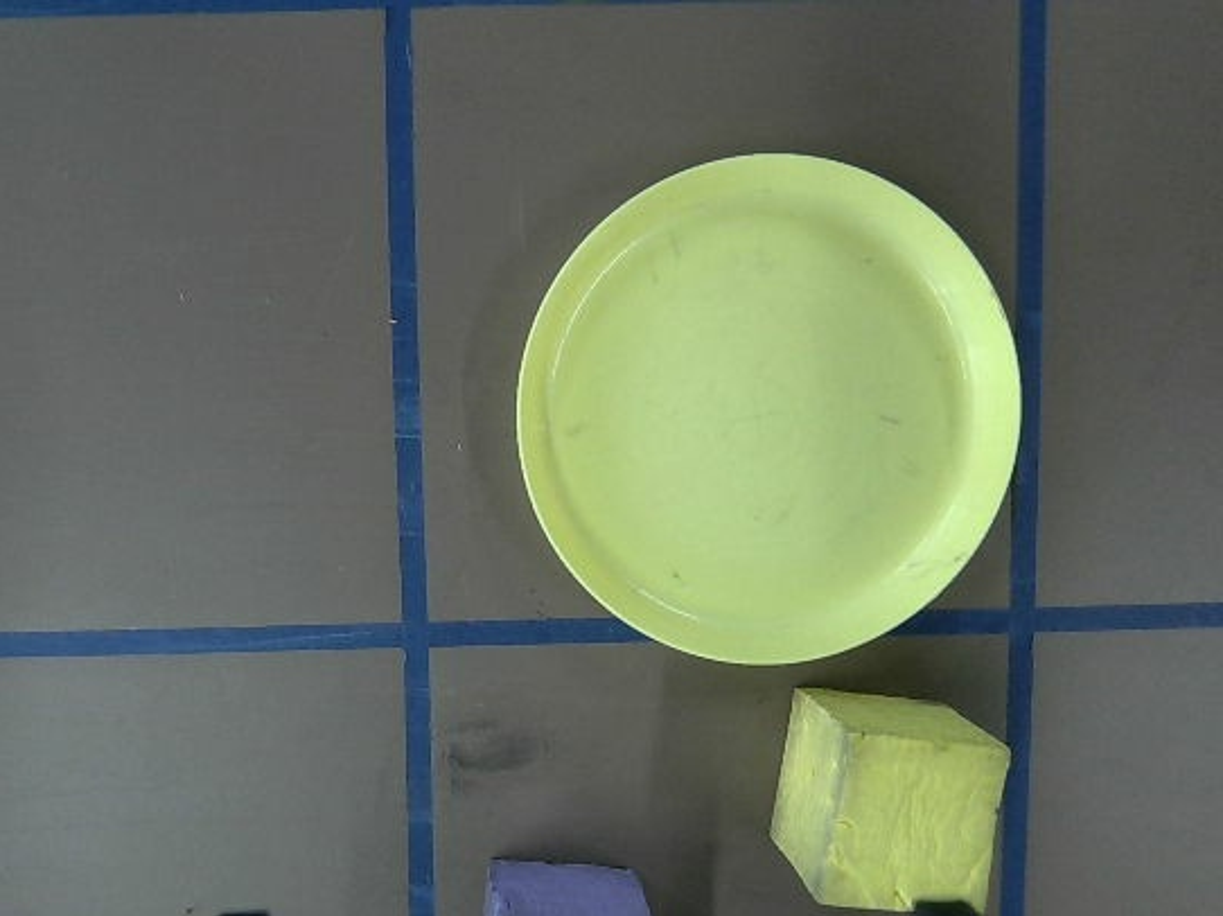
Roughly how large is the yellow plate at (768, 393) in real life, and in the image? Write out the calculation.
Physical span ~ 18.6 cm
Edges: (768, 156), (768, 662)
Apparent span = 662 - 156 = 506 px
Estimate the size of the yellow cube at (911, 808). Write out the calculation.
Physical span ~ 7.7 cm
Edges: (780, 787), (996, 823)
Apparent span = sqrt((996 - 780)**2 + (823 - 787)**2) = 219 px
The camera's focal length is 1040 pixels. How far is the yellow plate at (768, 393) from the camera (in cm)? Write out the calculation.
Distance from the camera = focal length * physical span / apparent span = 1040 * 18.6 / 506 = 38.2 cm
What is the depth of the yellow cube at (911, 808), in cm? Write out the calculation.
Distance from the camera = focal length * physical span / apparent span = 1040 * 7.7 / 219 = 36.6 cm
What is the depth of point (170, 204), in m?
0.385
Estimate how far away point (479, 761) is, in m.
0.409
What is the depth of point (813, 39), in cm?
38.3
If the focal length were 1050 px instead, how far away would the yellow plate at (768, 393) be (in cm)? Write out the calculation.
Distance from the camera = focal length * physical span / apparent span = 1050 * 18.6 / 506 = 38.6 cm
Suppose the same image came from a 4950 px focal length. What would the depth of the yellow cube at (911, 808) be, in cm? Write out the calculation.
Distance from the camera = focal length * physical span / apparent span = 4950 * 7.7 / 219 = 174.0 cm
